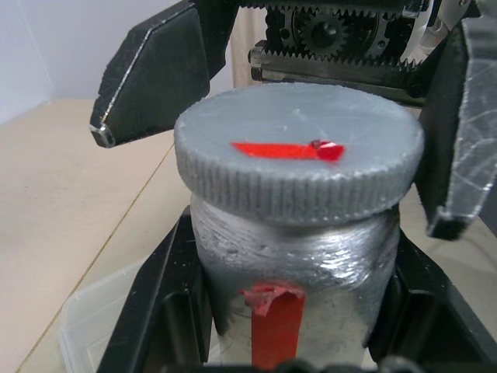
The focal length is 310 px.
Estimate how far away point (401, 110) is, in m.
0.064
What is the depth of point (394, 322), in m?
0.064
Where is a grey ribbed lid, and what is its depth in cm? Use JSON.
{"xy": [247, 114], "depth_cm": 6.3}
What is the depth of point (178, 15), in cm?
7.6
